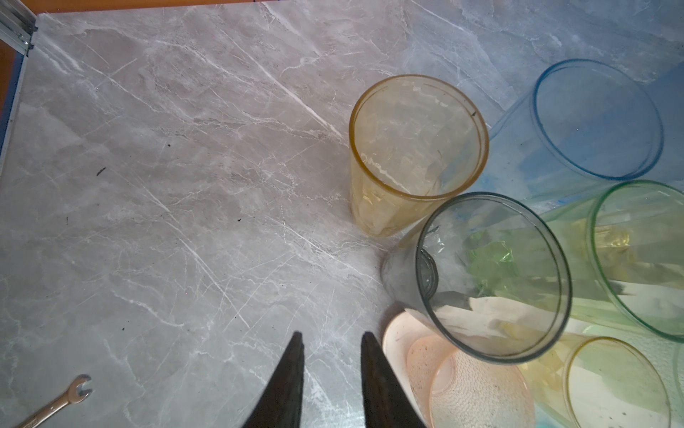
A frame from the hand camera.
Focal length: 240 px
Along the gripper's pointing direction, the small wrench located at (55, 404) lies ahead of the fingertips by 66 mm.
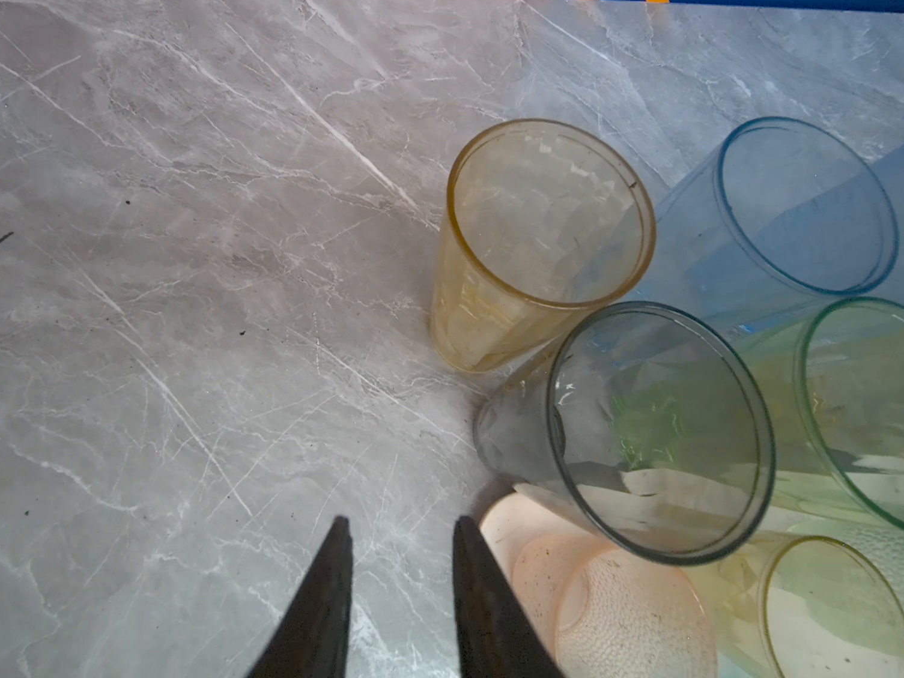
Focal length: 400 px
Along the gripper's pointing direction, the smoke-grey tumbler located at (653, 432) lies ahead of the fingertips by 86 mm.
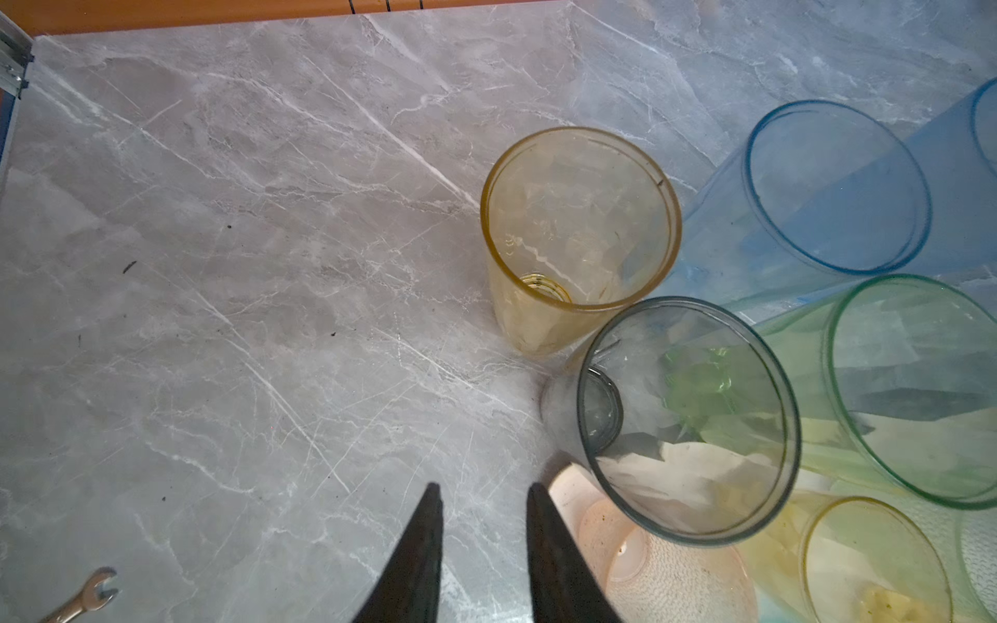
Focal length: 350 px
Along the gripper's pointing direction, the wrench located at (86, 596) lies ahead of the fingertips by 64 mm.
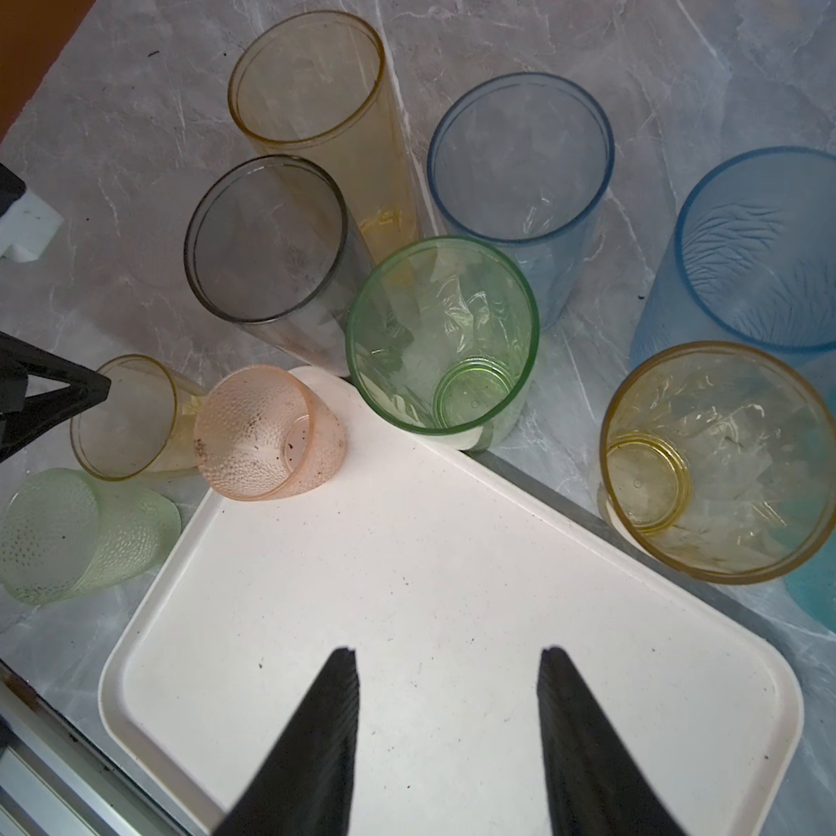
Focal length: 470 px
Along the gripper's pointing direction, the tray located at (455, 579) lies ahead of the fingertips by 166 mm.
